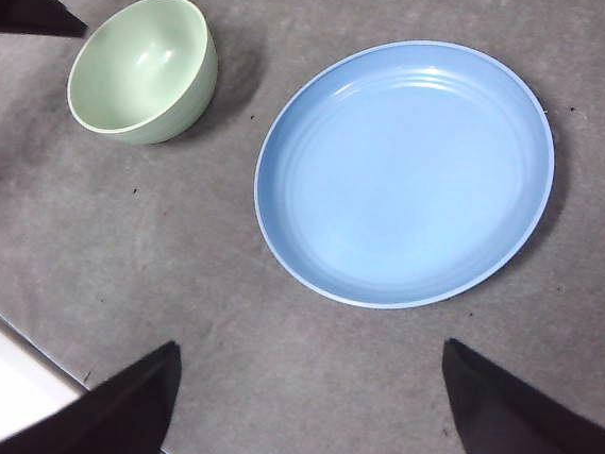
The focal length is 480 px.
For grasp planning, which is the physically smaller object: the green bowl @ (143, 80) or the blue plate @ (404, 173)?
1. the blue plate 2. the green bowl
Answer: 2
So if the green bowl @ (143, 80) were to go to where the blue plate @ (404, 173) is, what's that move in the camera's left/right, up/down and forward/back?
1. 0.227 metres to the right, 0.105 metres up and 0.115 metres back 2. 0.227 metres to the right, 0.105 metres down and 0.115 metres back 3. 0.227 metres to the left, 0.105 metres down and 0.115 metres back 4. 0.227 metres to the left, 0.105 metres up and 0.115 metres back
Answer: 2
